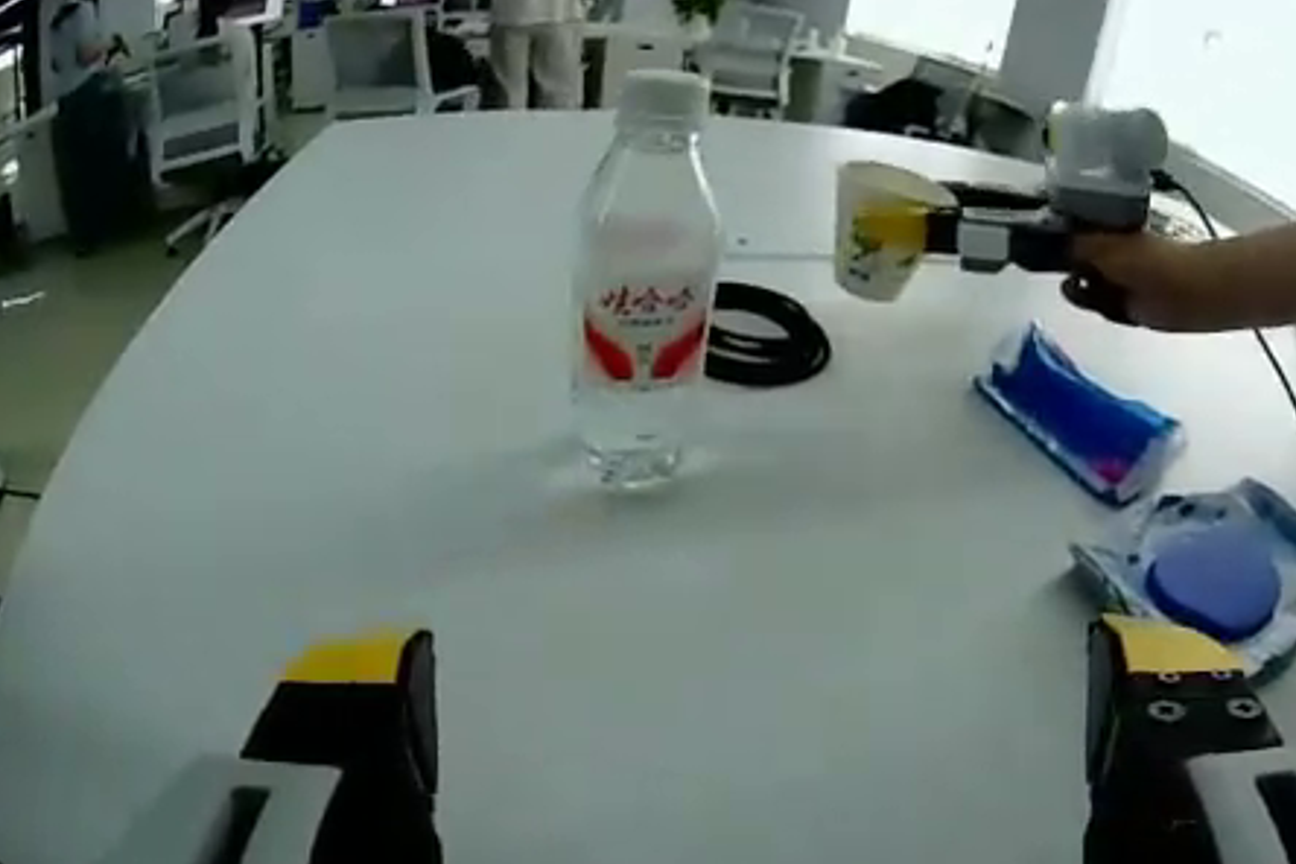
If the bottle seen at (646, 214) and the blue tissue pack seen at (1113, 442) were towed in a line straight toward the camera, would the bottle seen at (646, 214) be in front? yes
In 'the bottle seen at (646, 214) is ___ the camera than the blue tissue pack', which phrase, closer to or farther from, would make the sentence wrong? farther from
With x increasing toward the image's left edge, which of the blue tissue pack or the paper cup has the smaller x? the blue tissue pack
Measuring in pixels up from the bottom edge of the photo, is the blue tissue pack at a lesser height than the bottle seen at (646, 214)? yes
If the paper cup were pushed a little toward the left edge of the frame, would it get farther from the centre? no
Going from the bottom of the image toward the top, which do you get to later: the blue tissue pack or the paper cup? the paper cup
